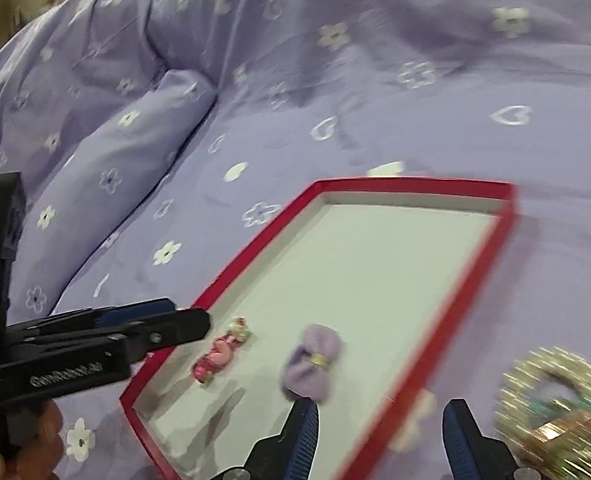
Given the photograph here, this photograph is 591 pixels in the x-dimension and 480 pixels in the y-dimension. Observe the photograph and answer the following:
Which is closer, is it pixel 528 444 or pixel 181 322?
pixel 528 444

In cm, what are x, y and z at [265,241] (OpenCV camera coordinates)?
(-2.8, 0.1, 35.4)

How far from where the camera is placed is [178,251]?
447mm

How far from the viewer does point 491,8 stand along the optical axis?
0.329 meters

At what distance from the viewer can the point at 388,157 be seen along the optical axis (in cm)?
38.0

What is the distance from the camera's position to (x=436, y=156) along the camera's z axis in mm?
336

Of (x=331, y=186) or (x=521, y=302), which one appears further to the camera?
(x=331, y=186)

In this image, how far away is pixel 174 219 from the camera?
20.77 inches

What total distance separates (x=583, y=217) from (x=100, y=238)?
2.293ft

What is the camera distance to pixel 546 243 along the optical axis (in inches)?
8.04

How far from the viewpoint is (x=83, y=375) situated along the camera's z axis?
0.125 meters

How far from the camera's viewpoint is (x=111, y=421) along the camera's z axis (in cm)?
27.3

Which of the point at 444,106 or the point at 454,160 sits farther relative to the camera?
the point at 444,106

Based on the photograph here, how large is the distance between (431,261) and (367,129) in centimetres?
22.7

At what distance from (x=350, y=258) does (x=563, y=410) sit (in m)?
0.198

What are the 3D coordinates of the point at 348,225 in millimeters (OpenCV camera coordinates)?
(48, -13, 333)

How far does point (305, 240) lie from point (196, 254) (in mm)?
141
